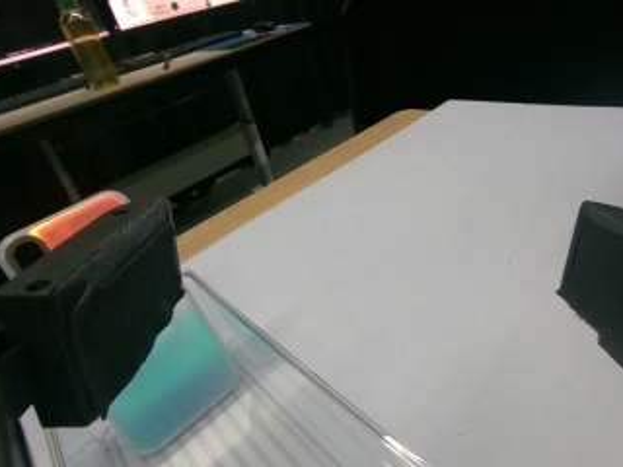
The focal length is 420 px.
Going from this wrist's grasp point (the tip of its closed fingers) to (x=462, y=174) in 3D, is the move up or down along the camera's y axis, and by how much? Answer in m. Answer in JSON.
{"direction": "up", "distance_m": 0.067}

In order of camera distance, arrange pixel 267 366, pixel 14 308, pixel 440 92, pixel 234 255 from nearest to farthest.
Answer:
1. pixel 14 308
2. pixel 267 366
3. pixel 234 255
4. pixel 440 92

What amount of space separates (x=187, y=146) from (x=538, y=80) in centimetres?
138.8

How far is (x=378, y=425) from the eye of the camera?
0.24 meters

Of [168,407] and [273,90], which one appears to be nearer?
[168,407]

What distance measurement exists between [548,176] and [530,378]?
25.0 centimetres

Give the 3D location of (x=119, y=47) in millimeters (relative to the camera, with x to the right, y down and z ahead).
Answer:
(-744, -725, 1693)

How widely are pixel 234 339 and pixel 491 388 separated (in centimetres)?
18.1

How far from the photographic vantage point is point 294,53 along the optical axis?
8.019 ft

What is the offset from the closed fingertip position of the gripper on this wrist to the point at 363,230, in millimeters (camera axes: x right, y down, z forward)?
(33, -5, 298)

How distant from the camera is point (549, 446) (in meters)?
0.20

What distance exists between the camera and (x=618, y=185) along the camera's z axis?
0.36 metres

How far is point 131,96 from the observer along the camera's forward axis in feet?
3.48

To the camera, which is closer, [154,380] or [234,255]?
[154,380]

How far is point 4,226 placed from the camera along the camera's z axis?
4.928 ft

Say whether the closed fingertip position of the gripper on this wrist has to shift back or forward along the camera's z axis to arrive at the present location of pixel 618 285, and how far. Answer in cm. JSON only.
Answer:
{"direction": "back", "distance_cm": 3.5}

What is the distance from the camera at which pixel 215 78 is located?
1.80 metres

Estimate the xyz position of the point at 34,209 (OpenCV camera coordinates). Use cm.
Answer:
(-95.4, -8.4, 151.8)

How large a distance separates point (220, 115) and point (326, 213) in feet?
5.19

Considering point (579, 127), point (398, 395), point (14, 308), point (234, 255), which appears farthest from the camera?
point (579, 127)

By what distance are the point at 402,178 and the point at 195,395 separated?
0.32m

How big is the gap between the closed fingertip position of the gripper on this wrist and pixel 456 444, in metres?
0.16

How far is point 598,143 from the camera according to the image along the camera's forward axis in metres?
0.44

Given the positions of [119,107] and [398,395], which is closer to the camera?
[398,395]

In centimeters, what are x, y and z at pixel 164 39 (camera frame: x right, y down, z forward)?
(-60.5, -80.3, 178.9)

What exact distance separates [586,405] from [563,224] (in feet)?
0.57

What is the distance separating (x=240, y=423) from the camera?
26.0 cm
